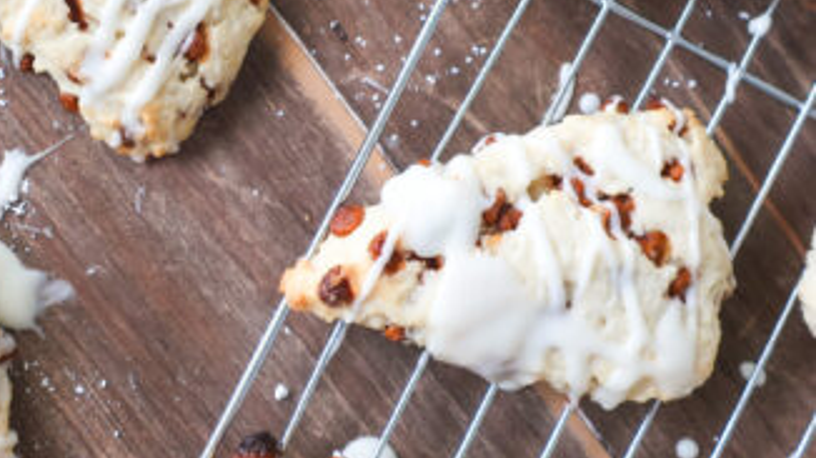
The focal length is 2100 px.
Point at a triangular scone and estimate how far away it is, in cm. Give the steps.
Location: (544, 256)
Edge pixels: (289, 271), (724, 246)
Size in pixels = √((724 - 289)² + (271 - 246)²) = 436 px
Actual size ≈ 9.2 cm
Depth = focal length · actual size / size in pixels = 2100 · 9.2 / 436 = 44.3 cm
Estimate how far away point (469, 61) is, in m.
0.474
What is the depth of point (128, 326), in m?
0.478
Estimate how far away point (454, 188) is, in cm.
43.9
